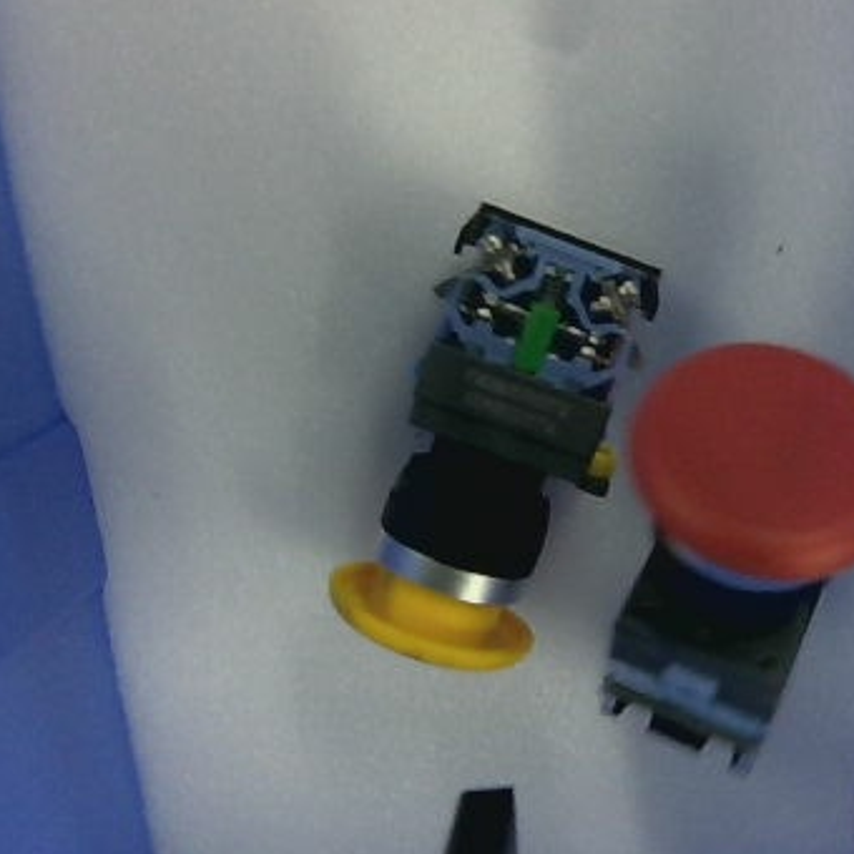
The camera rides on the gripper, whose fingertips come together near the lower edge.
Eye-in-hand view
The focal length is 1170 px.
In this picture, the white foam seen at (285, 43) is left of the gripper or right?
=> Left
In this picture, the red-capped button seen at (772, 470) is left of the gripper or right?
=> Right
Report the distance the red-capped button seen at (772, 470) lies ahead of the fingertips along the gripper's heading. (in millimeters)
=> 33 mm
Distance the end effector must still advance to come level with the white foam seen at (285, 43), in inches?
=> 2.7 in
